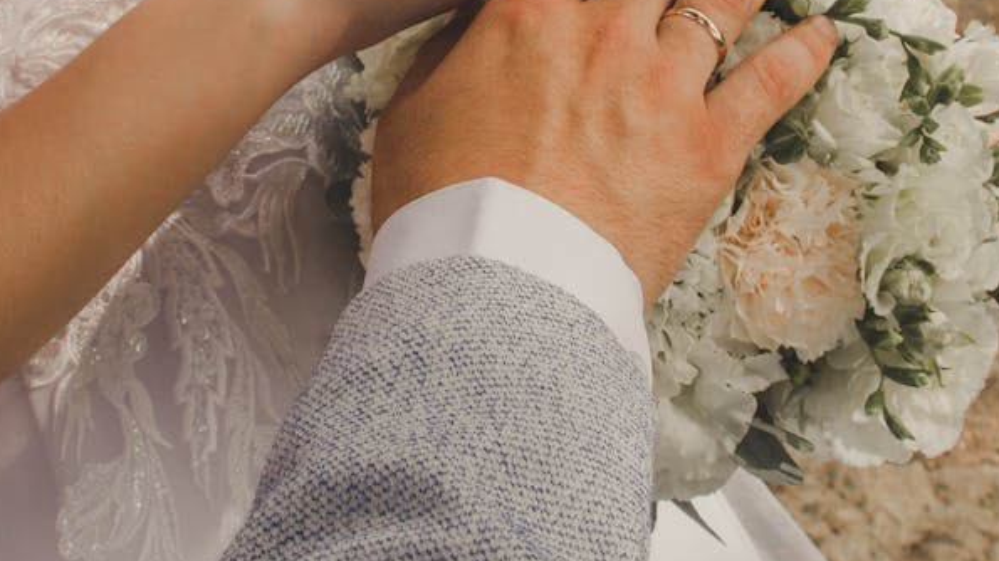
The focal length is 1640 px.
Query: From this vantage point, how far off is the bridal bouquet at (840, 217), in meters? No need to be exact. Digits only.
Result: 0.61
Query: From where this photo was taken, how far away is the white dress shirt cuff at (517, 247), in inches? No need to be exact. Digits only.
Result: 20
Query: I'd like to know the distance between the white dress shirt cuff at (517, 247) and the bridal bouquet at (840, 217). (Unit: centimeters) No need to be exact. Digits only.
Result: 16
